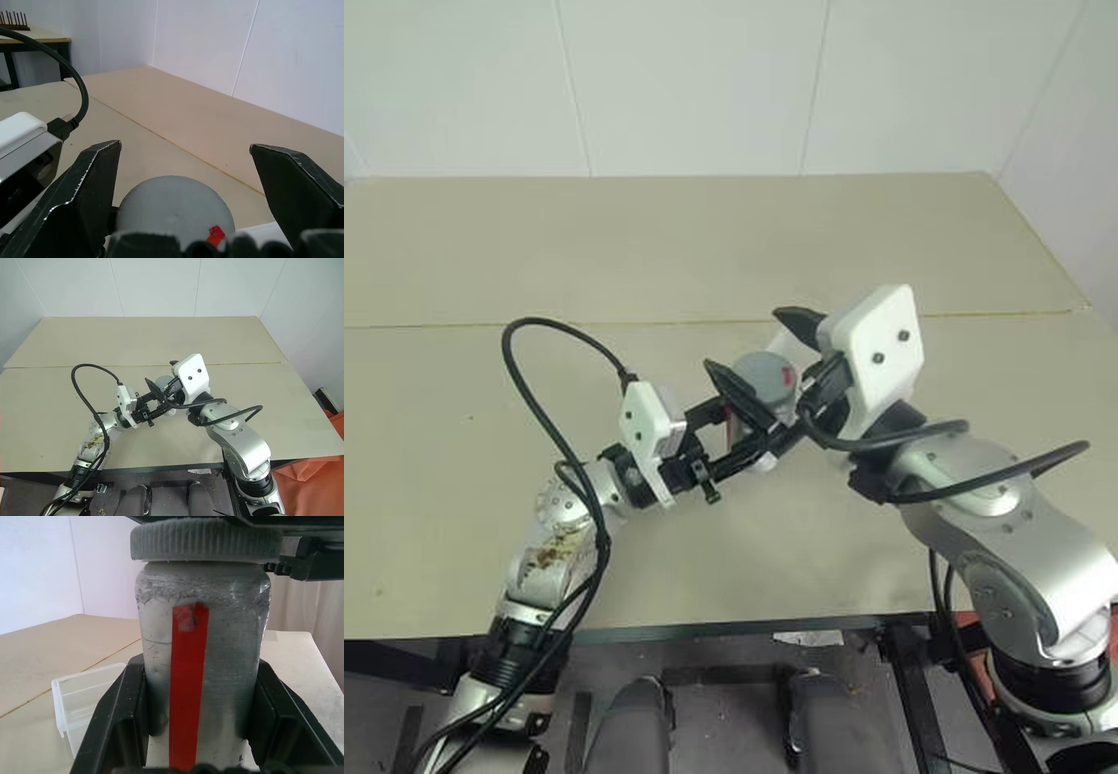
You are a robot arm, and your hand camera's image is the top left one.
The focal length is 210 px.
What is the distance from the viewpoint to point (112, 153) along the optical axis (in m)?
0.088

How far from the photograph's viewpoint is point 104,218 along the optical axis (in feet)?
0.251

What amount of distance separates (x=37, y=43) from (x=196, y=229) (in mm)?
179

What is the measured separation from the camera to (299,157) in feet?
0.240

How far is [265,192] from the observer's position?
0.091m

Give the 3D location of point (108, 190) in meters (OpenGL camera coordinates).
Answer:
(-0.024, -0.025, -0.083)

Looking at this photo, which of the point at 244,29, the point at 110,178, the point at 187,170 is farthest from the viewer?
the point at 244,29

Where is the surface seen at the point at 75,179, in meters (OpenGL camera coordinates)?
(-0.028, -0.015, -0.063)

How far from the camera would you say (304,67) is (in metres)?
0.612

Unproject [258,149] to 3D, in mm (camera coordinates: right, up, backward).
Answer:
(41, -10, -97)

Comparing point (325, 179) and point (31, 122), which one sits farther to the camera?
point (31, 122)

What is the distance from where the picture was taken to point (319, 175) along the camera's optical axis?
66 millimetres

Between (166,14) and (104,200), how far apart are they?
859mm

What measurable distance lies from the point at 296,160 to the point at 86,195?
70 millimetres

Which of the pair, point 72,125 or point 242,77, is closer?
point 72,125

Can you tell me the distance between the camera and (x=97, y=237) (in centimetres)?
6.9

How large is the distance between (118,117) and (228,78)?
0.440m

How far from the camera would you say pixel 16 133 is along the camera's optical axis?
0.337ft

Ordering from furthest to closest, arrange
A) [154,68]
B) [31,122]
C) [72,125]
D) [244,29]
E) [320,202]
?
[154,68] > [244,29] > [72,125] > [31,122] > [320,202]

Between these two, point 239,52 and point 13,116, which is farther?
point 239,52

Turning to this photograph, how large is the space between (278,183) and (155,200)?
0.168 ft

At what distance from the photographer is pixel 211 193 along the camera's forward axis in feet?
0.354

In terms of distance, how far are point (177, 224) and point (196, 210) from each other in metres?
0.011
